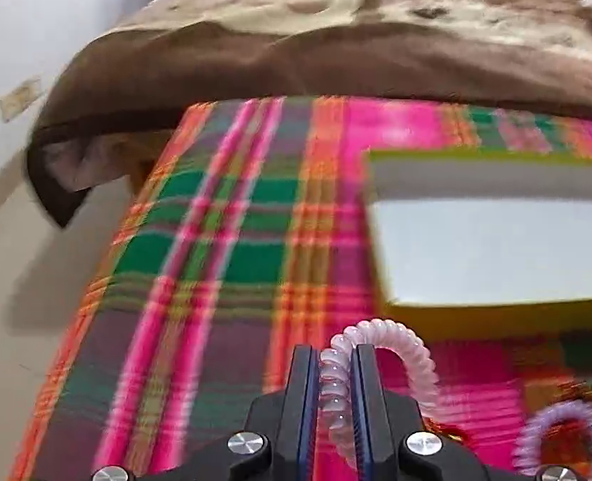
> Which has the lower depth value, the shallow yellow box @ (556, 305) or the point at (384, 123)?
The shallow yellow box @ (556, 305)
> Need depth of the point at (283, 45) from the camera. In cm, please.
About 74.5 centimetres
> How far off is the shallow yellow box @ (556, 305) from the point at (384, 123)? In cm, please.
About 26.6 centimetres
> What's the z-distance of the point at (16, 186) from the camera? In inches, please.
About 54.4 inches
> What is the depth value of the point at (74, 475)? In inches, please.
About 6.5 inches
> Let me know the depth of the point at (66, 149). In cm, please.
About 81.2 centimetres
